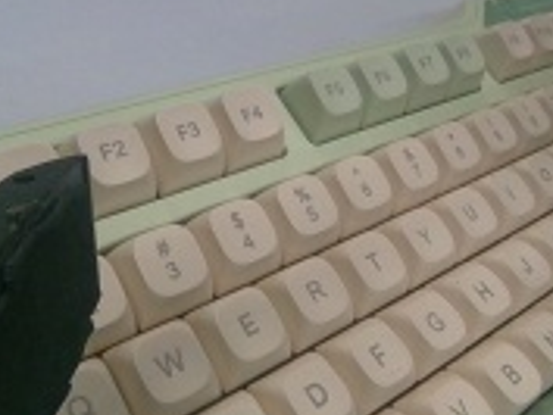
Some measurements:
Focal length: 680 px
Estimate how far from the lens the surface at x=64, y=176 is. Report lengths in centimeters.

8.8 cm

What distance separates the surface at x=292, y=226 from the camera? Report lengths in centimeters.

15.5 cm

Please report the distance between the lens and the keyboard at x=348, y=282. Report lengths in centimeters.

15.7 cm

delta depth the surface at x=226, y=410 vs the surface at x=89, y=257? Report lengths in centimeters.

4.0 cm

